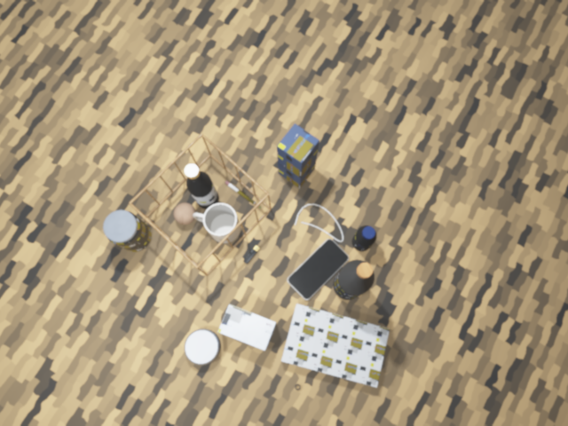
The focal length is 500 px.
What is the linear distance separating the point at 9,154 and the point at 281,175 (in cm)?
73.4

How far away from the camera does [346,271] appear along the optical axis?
1.079 metres

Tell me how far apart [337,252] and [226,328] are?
340mm

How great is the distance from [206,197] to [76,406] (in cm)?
58.8

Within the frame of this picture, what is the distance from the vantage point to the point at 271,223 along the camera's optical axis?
132.0cm

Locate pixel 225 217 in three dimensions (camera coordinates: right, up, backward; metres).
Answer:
(-0.153, -0.013, -1.320)

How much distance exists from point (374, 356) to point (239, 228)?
1.511ft

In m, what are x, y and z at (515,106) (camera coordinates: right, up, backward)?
(0.657, 0.304, -1.396)

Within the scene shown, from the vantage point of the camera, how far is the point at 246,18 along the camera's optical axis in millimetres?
1469

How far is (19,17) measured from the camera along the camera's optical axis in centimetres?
147.3

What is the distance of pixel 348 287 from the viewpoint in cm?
108.1

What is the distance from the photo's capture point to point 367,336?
1211mm

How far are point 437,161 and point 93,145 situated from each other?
940 millimetres

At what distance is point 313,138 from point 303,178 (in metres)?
0.158

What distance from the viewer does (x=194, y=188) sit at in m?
1.176

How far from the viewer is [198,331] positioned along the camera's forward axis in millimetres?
1221

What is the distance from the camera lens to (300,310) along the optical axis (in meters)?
1.228

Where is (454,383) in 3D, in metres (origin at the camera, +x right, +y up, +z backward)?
(0.422, -0.422, -1.218)
